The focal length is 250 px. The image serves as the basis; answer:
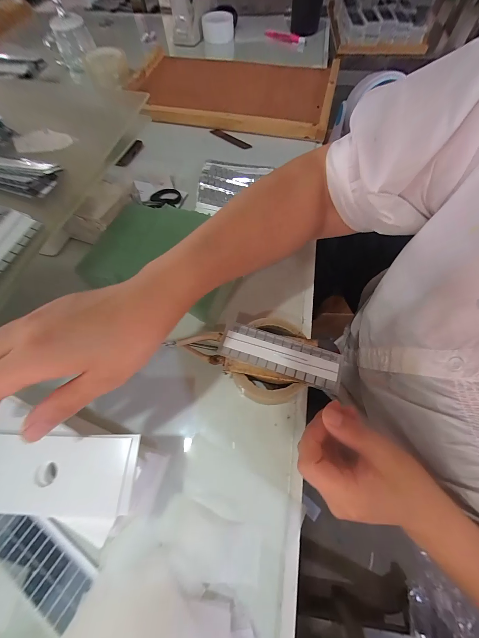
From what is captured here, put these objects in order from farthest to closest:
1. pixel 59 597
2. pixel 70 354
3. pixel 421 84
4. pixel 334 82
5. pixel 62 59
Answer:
pixel 62 59 > pixel 334 82 > pixel 59 597 > pixel 421 84 > pixel 70 354

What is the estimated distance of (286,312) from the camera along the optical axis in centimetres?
34.7

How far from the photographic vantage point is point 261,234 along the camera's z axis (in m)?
0.224

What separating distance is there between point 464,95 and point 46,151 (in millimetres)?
424

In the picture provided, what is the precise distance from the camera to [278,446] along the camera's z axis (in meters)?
0.279

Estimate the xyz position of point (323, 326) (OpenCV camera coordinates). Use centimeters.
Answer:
(35.4, 3.2, 106.0)

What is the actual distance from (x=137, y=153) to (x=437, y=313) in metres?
0.598

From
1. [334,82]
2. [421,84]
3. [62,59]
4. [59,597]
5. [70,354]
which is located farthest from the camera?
[62,59]

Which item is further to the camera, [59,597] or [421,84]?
[59,597]

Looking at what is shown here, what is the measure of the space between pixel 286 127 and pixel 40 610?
0.756 meters

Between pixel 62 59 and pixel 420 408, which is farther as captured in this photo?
pixel 62 59

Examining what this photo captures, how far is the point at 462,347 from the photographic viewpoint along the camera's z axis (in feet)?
0.698

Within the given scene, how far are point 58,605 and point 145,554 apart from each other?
81 mm

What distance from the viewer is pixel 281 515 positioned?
24.9 centimetres

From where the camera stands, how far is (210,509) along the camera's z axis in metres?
0.252

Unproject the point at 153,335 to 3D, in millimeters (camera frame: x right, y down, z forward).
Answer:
(-61, 12, 178)

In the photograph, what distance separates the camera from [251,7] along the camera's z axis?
1.224 m

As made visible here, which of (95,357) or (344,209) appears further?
(344,209)

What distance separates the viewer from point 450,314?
21.6cm

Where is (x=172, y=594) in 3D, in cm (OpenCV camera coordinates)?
(-5.7, 23.5, 21.3)

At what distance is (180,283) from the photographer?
183 millimetres

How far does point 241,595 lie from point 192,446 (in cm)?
13.1

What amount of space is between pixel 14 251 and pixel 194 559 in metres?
0.338
